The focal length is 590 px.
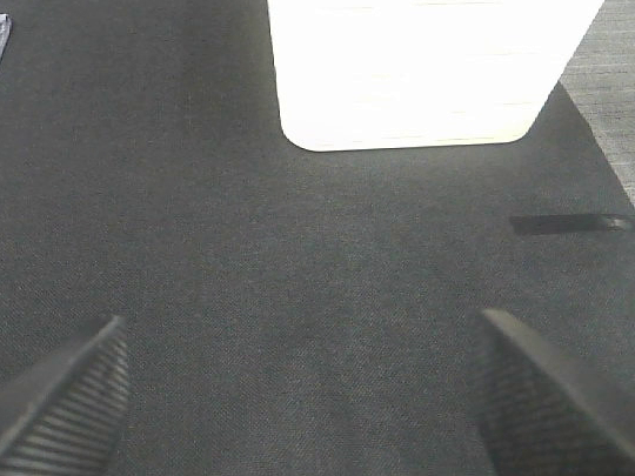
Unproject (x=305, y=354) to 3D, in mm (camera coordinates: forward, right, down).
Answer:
(386, -8, 75)

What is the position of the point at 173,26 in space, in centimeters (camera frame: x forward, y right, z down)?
(58.3, -14.6, -21.5)

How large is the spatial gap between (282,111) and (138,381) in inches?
9.31

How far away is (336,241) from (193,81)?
219mm

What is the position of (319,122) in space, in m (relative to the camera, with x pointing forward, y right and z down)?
(0.460, 0.001, -0.091)

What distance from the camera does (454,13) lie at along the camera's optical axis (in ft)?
1.239

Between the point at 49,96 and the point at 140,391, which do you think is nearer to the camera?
the point at 140,391

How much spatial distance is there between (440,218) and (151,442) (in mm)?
259

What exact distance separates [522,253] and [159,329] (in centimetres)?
26.6

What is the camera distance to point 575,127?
1.734ft

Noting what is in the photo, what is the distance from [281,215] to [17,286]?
19.1 centimetres

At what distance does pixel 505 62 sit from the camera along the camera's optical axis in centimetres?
42.2

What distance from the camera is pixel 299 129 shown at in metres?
0.473

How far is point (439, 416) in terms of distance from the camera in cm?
36.9

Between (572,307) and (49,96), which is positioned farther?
(49,96)

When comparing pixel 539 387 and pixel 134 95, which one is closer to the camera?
pixel 539 387

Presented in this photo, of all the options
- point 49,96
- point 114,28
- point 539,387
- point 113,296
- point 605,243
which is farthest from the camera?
point 114,28

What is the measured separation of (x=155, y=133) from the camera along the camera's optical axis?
49.4cm

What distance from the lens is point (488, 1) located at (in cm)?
37.3

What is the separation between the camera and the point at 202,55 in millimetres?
558

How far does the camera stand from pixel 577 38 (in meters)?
0.408

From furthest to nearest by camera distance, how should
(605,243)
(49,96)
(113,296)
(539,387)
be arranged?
1. (49,96)
2. (605,243)
3. (113,296)
4. (539,387)

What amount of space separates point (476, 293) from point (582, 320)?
7.1cm
